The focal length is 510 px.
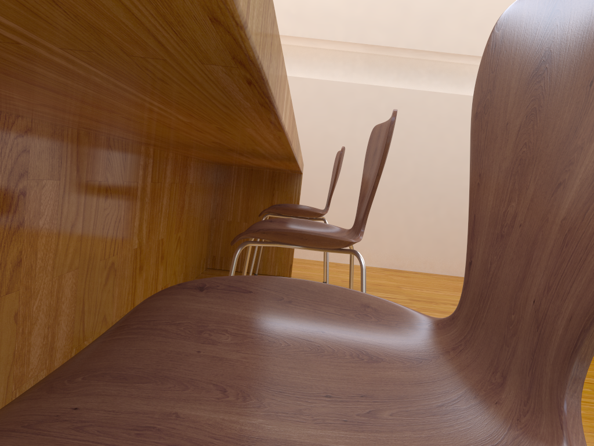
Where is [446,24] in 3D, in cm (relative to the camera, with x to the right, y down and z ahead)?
(98, -130, 338)

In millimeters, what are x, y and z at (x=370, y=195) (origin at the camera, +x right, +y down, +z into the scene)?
(169, -64, 1187)

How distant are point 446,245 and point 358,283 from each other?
3.17 ft

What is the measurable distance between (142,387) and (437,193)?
131 inches

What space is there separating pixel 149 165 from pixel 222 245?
1216 millimetres

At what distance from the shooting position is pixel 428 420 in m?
0.31

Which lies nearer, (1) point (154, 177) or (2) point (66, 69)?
(2) point (66, 69)

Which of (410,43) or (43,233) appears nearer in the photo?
(43,233)

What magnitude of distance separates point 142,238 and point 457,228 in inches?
96.8

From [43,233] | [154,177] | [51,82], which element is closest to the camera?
[51,82]

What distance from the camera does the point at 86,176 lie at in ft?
3.70

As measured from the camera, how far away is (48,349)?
3.41 feet

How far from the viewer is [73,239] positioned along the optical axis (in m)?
1.10

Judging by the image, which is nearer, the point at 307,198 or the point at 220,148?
the point at 220,148

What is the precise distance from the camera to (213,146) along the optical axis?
1119mm

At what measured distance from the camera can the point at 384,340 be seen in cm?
45

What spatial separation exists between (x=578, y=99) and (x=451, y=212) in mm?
3247

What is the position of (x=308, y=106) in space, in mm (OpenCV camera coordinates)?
(76, -777, 3435)

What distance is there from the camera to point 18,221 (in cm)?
88

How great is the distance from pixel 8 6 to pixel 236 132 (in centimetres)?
49

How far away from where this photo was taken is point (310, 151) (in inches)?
136

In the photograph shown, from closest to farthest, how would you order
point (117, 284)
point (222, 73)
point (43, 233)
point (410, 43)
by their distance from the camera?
1. point (222, 73)
2. point (43, 233)
3. point (117, 284)
4. point (410, 43)

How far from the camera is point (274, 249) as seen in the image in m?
2.74
